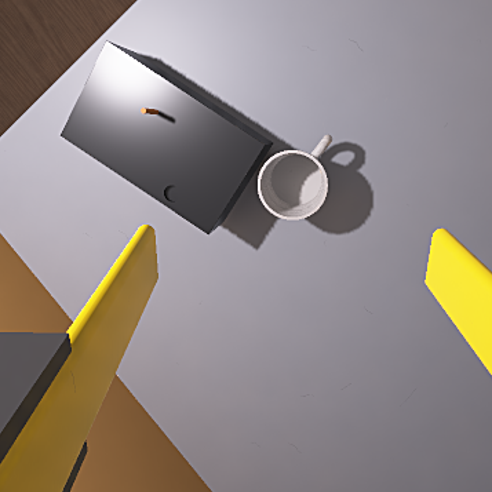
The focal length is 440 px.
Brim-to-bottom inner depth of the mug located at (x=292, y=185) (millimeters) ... 57
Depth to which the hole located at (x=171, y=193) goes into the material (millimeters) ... 5
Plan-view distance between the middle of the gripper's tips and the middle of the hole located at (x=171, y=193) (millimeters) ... 163
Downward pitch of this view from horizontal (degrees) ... 72
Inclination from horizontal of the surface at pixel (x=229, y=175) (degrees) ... 0
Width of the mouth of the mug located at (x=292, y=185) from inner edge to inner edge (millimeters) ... 69
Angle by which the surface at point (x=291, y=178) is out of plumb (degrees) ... 90
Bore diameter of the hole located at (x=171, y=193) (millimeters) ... 19
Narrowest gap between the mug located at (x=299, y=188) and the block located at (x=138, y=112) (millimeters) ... 9
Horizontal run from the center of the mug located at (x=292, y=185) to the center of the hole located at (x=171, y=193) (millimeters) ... 132
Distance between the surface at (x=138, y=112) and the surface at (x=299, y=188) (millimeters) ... 202
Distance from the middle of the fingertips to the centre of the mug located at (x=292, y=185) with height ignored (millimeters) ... 36
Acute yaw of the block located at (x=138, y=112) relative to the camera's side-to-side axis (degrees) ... 32
